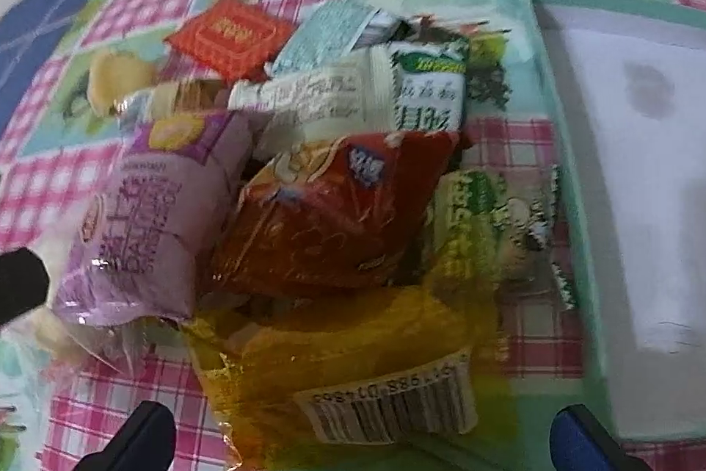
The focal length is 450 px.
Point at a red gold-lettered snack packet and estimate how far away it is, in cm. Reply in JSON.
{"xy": [327, 217], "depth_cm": 13.0}
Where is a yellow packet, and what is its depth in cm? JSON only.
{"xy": [372, 366], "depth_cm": 12.1}
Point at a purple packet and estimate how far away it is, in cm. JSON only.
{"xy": [160, 207], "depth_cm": 13.4}
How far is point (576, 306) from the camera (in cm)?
15.4
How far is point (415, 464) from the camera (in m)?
0.150
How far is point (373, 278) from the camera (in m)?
0.138
